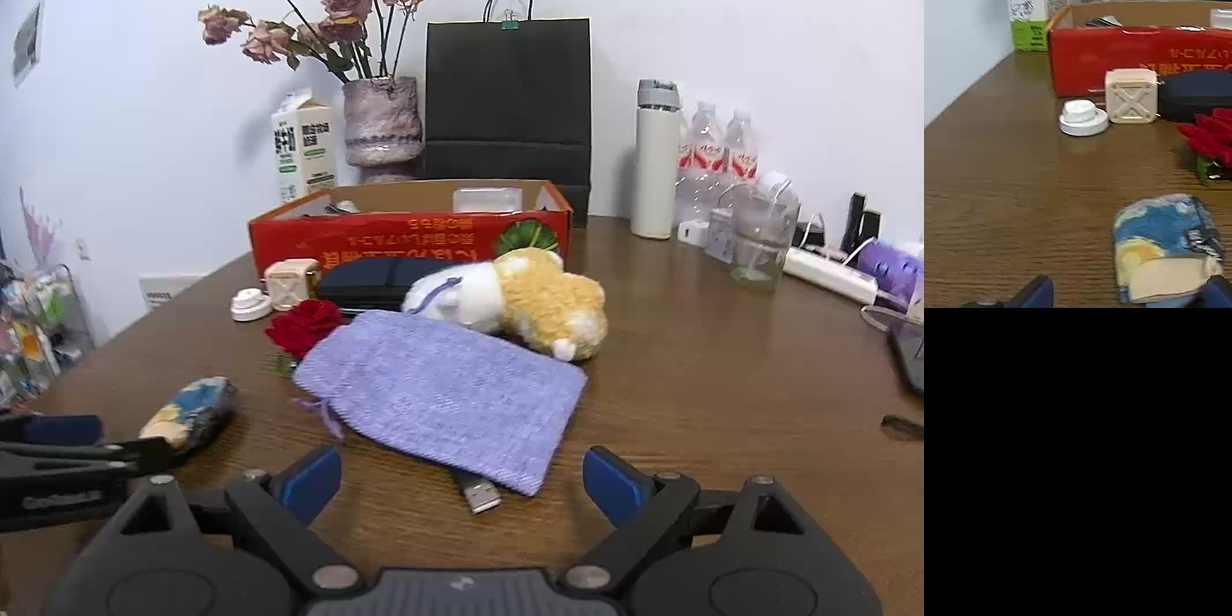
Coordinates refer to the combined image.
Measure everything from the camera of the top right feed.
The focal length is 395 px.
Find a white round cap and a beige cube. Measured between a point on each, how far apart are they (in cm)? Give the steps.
White round cap: at (1083, 116), depth ≈ 31.6 cm
Beige cube: at (1132, 96), depth ≈ 32.2 cm
Gap in the image plane ≈ 4.4 cm
Depth gap = 32.2 - 31.6 = 0.6 cm
Straight-line distance = √(gap in the image plane² + depth gap²) = √(4.4² + 0.6²) = 4.4 cm
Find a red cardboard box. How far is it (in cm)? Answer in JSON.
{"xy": [1187, 58], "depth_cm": 37.0}
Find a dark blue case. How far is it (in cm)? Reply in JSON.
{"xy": [1219, 90], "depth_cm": 32.5}
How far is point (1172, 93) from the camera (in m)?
0.325
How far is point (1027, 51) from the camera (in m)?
0.570
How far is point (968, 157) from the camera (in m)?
0.297
